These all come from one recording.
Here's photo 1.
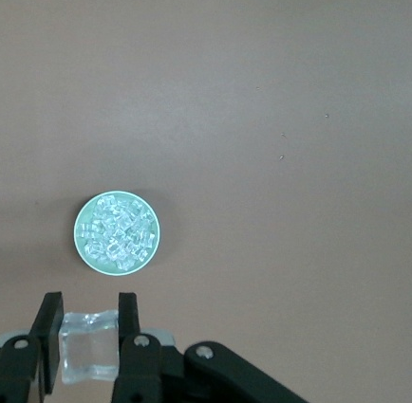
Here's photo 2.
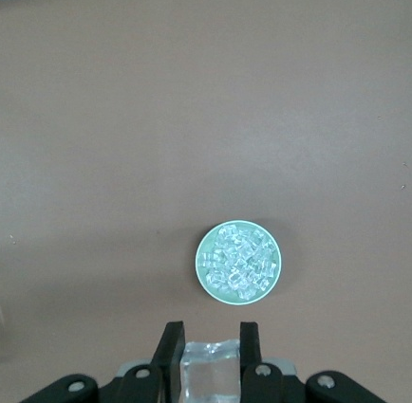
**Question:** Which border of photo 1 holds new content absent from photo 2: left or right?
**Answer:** right

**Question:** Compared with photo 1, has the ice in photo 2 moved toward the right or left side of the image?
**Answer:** right

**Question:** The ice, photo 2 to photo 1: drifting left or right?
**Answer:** left

